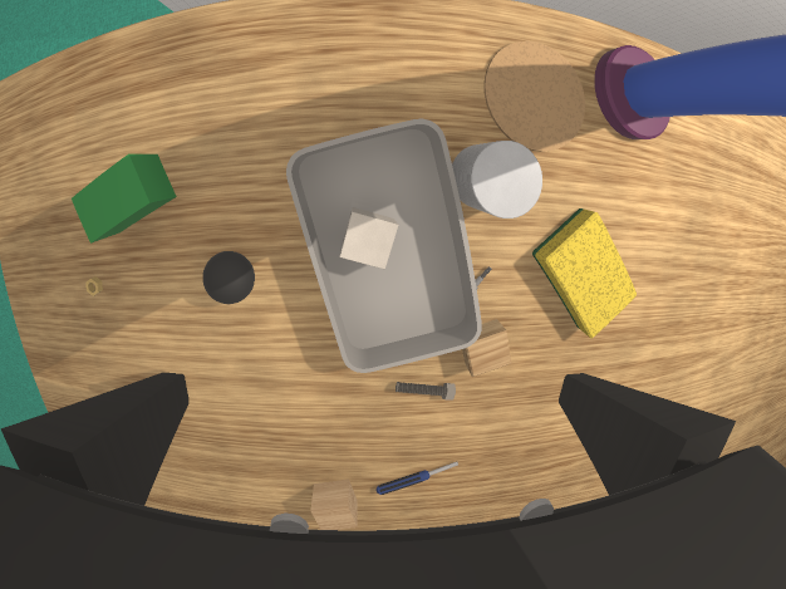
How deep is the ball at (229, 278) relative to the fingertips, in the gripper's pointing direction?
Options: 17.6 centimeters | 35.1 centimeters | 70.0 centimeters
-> 17.6 centimeters
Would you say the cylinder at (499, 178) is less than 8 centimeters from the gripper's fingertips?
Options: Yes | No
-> No
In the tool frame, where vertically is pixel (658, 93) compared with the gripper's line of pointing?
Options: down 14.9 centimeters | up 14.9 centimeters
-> up 14.9 centimeters
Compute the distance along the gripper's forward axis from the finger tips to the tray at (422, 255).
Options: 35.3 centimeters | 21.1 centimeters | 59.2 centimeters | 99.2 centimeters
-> 21.1 centimeters
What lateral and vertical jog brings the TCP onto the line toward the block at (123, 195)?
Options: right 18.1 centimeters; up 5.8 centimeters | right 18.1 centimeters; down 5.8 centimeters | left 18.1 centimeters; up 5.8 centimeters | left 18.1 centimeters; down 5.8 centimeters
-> left 18.1 centimeters; up 5.8 centimeters
